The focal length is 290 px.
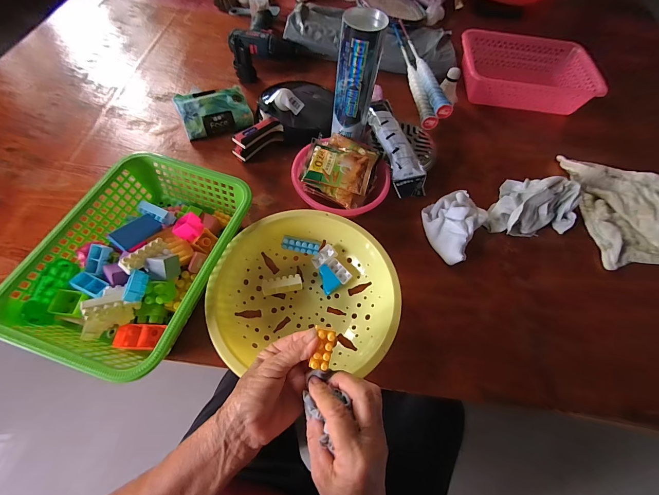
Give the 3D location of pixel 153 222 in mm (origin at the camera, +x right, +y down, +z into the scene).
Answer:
(-259, -37, 426)

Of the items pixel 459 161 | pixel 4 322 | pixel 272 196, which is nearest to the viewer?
pixel 4 322

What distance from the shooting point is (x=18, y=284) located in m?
0.355

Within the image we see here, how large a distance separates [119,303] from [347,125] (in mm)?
452

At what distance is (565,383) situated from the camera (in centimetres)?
39.7

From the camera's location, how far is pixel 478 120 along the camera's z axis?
0.675 metres

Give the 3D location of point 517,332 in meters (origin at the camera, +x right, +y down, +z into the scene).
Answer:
(0.281, 0.127, 0.431)

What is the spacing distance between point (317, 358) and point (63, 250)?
0.379 meters

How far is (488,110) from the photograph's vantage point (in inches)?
28.02

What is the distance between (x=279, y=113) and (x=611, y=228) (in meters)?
0.653

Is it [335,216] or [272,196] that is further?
[272,196]

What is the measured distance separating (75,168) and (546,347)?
0.838 metres

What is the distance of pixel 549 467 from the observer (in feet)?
3.371

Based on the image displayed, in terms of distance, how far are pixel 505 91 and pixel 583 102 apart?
0.579ft

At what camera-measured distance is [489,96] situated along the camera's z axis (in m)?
0.673

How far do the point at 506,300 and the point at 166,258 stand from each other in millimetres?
503

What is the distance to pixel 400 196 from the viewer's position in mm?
490

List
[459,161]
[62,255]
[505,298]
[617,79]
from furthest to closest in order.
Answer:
[617,79] > [459,161] > [505,298] > [62,255]

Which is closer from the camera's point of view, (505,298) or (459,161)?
(505,298)

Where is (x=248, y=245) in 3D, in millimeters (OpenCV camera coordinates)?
(-121, -3, 432)

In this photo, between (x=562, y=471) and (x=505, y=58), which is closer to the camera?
(x=505, y=58)

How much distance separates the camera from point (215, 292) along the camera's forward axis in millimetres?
385

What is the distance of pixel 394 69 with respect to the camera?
2.325 ft
